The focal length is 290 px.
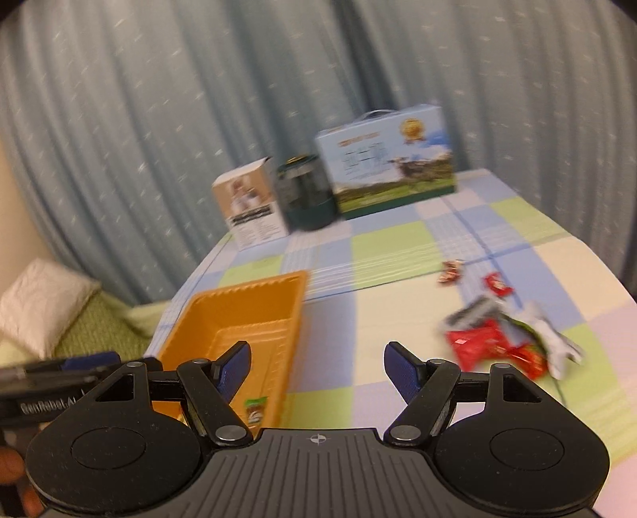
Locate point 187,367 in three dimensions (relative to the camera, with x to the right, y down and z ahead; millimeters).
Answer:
(-42, 29, 86)

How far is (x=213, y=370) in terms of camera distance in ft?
0.311

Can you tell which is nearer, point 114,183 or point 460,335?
point 460,335

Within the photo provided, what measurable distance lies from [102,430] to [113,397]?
0.022 meters

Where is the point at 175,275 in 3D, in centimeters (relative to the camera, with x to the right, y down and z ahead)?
(-60.9, -0.5, 117.6)

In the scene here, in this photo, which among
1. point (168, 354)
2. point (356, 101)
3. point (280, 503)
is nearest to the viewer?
point (280, 503)

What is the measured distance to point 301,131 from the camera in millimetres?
828

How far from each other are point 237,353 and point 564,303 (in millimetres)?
380

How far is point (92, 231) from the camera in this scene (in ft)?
3.473

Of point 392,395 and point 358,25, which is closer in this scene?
point 392,395

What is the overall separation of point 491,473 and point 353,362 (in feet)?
1.029

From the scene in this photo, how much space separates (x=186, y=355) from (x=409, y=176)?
1.833 feet

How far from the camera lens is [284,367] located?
29.1 cm

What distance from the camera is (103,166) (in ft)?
2.964

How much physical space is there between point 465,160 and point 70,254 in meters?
1.666

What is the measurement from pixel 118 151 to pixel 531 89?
1.373 meters

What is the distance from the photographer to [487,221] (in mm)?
480

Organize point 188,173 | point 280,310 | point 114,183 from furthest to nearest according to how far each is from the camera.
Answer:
point 114,183, point 188,173, point 280,310

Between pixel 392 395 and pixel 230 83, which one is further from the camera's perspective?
pixel 230 83

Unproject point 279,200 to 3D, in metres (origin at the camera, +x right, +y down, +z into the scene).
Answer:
(-0.091, -0.179, 0.689)

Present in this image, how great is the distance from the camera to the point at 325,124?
698mm

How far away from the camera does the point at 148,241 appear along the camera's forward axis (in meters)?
1.096

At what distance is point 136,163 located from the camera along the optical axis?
2.762ft
